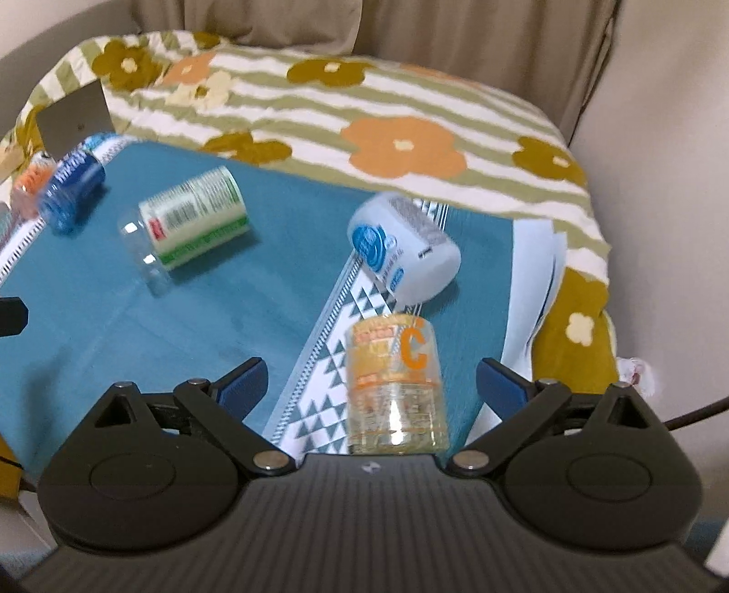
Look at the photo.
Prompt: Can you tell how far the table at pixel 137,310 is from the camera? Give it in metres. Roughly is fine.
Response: 0.23 m

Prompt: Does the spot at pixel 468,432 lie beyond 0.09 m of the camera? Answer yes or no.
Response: Yes

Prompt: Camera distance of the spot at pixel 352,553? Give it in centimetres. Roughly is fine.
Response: 4 cm

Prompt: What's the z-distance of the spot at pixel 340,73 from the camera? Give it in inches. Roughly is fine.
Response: 34 in

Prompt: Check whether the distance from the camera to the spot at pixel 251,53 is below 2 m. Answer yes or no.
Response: Yes

